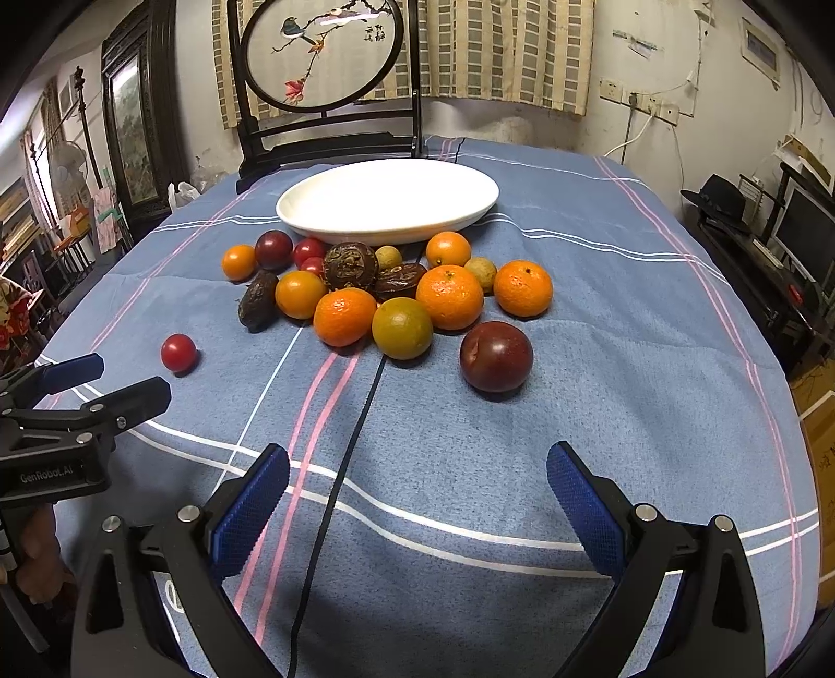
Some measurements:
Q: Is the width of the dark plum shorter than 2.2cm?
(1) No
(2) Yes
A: (1) No
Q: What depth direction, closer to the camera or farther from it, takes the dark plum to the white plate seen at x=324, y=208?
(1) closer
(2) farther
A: (2) farther
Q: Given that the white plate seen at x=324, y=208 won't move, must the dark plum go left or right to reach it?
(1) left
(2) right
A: (1) left
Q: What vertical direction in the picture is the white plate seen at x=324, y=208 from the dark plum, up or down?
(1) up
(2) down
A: (1) up
